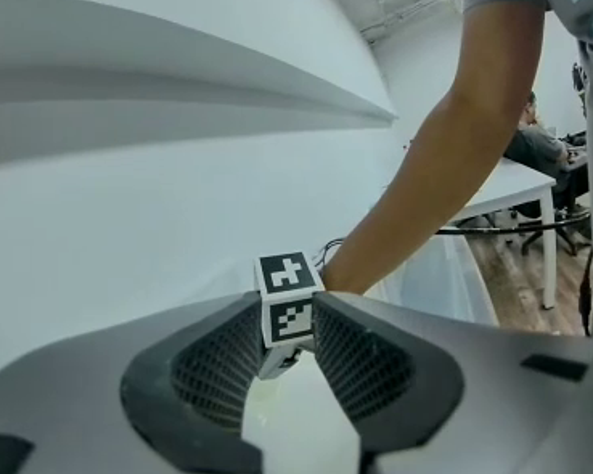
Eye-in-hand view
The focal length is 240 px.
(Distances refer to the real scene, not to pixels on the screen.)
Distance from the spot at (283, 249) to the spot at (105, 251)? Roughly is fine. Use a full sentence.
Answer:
As the crow flies, the spot at (105, 251) to the spot at (283, 249) is 42 cm.
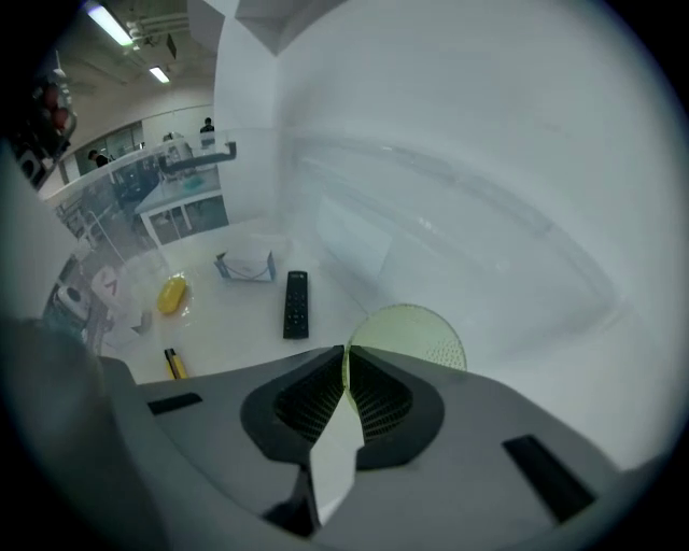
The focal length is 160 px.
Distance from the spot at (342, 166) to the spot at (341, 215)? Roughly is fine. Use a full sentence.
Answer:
As the crow flies, the spot at (341, 215) to the spot at (342, 166) is 9 cm.
